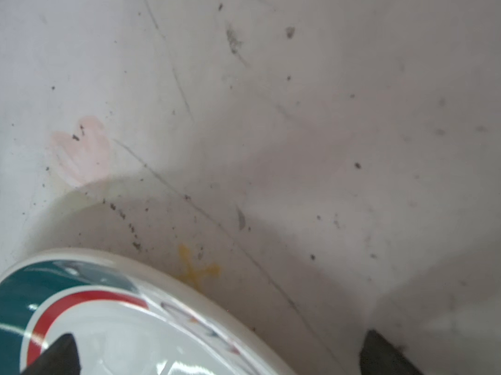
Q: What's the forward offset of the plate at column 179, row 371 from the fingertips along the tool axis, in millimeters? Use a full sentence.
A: Projected onto the approach axis, the distance from the fingertips to the plate at column 179, row 371 comes to 22mm.
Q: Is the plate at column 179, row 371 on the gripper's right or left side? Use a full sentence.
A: In this image, the plate at column 179, row 371 sits on the gripper's left.
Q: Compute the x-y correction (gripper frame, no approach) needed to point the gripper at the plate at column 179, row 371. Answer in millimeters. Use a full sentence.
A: The sideways and vertical offset from the gripper's axis to the plate at column 179, row 371 is 18mm left and 47mm down.
